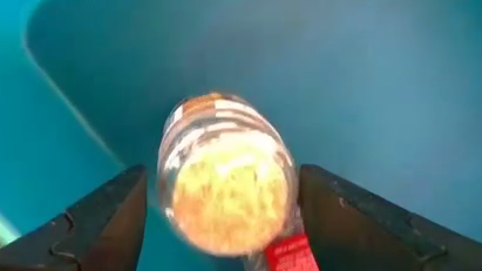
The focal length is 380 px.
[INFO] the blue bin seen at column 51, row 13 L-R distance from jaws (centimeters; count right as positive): -6.3
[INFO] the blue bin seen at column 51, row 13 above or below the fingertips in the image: above
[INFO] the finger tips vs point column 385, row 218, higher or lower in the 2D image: higher
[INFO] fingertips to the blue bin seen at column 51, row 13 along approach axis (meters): 0.051
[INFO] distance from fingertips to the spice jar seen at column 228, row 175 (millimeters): 17
